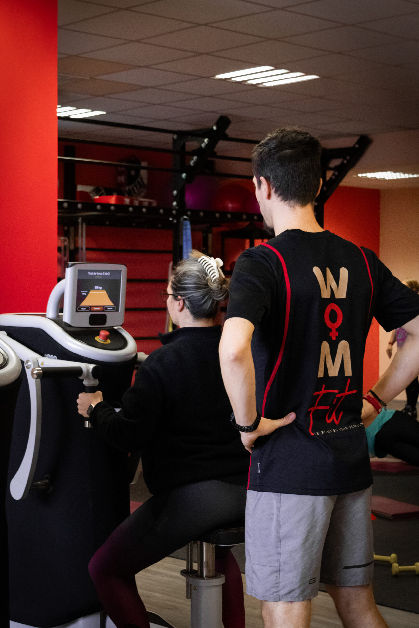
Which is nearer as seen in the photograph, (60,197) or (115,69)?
(115,69)

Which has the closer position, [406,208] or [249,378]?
[249,378]

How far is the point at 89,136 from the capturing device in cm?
779

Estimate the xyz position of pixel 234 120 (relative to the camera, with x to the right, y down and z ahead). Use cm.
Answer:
(24, -188, 709)

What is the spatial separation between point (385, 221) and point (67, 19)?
722cm

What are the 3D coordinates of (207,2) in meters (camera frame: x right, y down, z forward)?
(-0.01, -1.67, 3.91)

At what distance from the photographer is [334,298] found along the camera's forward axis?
1.64 metres

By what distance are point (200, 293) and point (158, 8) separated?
2.47 m

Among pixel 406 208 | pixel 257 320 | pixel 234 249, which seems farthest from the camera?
pixel 406 208

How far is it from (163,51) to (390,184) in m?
5.94

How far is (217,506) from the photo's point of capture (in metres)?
1.97

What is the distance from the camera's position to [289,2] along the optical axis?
388 centimetres

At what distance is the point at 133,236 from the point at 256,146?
6.55 metres

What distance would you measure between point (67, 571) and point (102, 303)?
0.85 meters

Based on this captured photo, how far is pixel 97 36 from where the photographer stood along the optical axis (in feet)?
14.8

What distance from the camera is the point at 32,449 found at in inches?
84.8

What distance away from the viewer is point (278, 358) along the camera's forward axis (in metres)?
1.59

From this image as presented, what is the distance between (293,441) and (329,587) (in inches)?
16.3

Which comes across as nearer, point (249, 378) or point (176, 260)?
point (249, 378)

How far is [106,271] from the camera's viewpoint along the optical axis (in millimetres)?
2324

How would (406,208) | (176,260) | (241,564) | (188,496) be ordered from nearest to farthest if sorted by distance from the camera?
(188,496)
(241,564)
(176,260)
(406,208)

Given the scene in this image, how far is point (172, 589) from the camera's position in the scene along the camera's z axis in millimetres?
3154

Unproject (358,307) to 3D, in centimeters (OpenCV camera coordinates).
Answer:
(35, -1, 169)
